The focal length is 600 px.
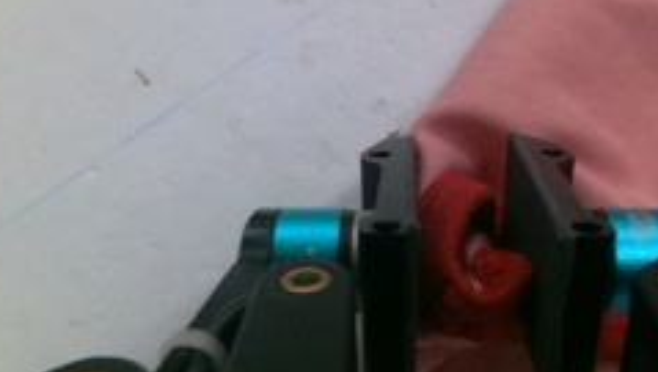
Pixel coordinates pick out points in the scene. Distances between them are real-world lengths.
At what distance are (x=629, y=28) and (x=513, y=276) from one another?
0.068m

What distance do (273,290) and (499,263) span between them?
0.036 m

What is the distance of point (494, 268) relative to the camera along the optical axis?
8.8 cm

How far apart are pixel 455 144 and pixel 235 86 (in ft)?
0.180

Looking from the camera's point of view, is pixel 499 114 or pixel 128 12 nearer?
pixel 499 114

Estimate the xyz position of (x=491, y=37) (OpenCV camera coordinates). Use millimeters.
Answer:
(35, -32, 124)

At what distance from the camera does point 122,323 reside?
0.363ft

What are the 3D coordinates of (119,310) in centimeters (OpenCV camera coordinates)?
(-3.7, 2.2, 11.2)

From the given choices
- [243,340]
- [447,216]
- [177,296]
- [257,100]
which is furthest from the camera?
[257,100]

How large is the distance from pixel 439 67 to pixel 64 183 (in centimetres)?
8.2

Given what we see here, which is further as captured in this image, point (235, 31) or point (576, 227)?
point (235, 31)

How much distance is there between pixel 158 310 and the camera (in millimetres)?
111

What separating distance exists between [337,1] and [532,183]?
0.269 feet

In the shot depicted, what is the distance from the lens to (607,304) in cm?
7.4

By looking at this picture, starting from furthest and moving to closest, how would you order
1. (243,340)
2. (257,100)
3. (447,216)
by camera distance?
(257,100), (447,216), (243,340)

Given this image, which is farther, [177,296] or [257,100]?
[257,100]

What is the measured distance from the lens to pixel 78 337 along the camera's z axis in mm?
110

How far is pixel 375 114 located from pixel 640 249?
0.066m

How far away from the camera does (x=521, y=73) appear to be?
0.364 feet

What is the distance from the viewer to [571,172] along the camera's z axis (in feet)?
0.296

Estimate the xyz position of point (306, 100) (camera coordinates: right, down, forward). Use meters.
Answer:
(-0.004, -0.019, 0.133)

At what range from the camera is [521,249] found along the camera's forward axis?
0.089m

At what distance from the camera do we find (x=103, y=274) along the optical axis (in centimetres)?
11.6
